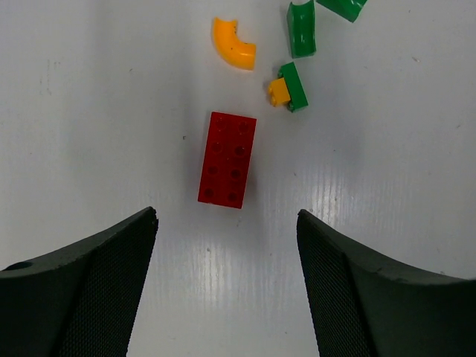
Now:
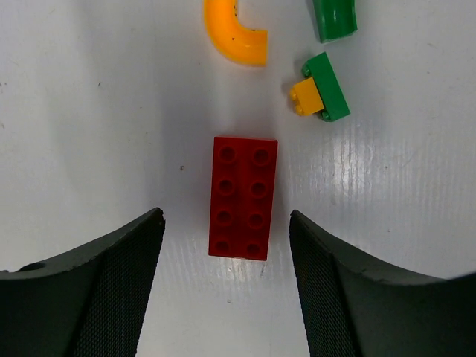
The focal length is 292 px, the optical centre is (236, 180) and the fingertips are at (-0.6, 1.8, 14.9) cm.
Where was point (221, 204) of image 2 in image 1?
[212, 161]
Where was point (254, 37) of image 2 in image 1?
[246, 48]
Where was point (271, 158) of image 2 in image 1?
[250, 129]
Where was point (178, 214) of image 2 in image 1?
[176, 174]
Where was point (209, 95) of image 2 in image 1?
[211, 86]
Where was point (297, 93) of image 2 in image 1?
[273, 87]
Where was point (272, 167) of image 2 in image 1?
[251, 137]
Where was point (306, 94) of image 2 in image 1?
[279, 89]
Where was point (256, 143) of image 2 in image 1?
[241, 119]
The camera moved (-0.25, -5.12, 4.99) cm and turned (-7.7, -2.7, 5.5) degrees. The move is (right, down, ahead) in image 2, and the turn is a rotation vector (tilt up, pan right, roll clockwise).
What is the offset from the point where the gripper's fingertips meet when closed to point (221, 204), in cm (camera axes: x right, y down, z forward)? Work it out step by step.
Match in image 1: (212, 161)
Lens distortion: small
Without the rotation = (212, 161) rotated by (7.7, 2.7, -5.5) degrees = (222, 123)
Disparity in y = 123 - 204 = -81 px
Pixels from centre = 123 - 180 = -57 px
Depth = (focal length × move down - pixels from centre × move ahead) / disparity = (292 × (-5.12) - (-57) × 4.99) / (-81) = (-1495.04 - (-284.43)) / (-81) = -1210.61 / (-81) = 14.9 cm
Right of the camera = (x - centre x) × depth / focal length = (221 - 236) × 14.9 / 292 = -0.8 cm
Down from the camera = (y - centre y) × depth / focal length = (204 - 180) × 14.9 / 292 = 1.2 cm
From the fingertips = (right, down, depth) - fingertips = (-0.8, 1.2, 14.9) - (-0.6, 1.8, 14.9) = (-0.2, -0.6, 0.0) cm
Between the fingers? yes
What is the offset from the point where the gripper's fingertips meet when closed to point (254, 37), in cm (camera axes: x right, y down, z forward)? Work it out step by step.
Match in image 1: (246, 48)
Lens distortion: small
Without the rotation = (246, 48) rotated by (7.7, 2.7, -5.5) degrees = (245, -4)
Disparity in y = -4 - 37 = -41 px
Pixels from centre = -4 - 180 = -184 px
Depth = (focal length × move down - pixels from centre × move ahead) / disparity = (292 × (-5.12) - (-184) × 4.99) / (-41) = (-1495.04 - (-918.16)) / (-41) = -576.88 / (-41) = 14.1 cm
Right of the camera = (x - centre x) × depth / focal length = (254 - 236) × 14.1 / 292 = 0.9 cm
Down from the camera = (y - centre y) × depth / focal length = (37 - 180) × 14.1 / 292 = -6.9 cm
From the fingertips = (right, down, depth) - fingertips = (0.9, -6.9, 14.1) - (-0.6, 1.8, 14.9) = (1.5, -8.7, -0.8) cm
Between the fingers? no
